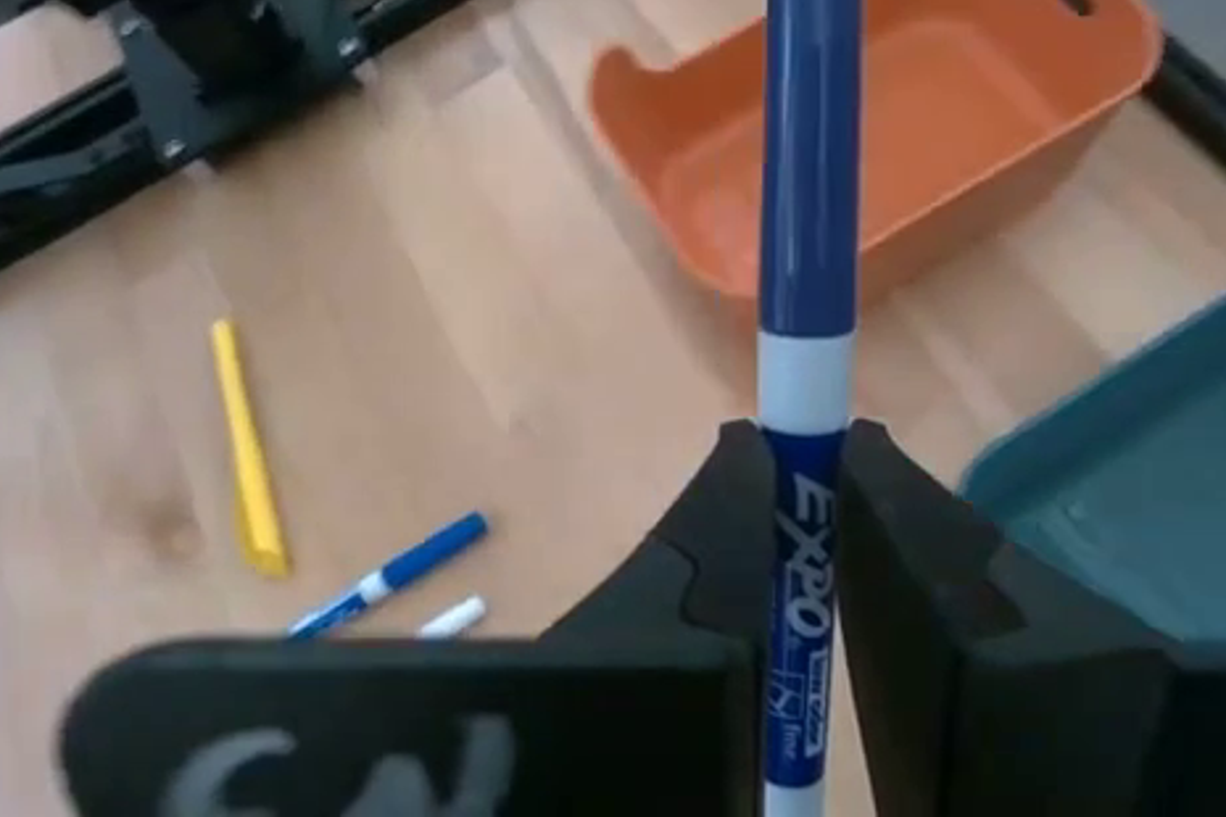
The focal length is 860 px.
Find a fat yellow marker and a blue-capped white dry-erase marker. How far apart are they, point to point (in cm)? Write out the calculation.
Fat yellow marker: at (259, 523), depth ≈ 37.4 cm
Blue-capped white dry-erase marker: at (810, 201), depth ≈ 9.8 cm
Offset in the image plane ≈ 23.3 cm
Depth offset = 37.4 - 9.8 = 27.6 cm
Straight-line distance = √(offset in the image plane² + depth offset²) = √(23.3² + 27.6²) = 36.1 cm
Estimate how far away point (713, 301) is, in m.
0.396
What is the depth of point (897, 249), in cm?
32.8
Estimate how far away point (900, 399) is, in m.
0.363
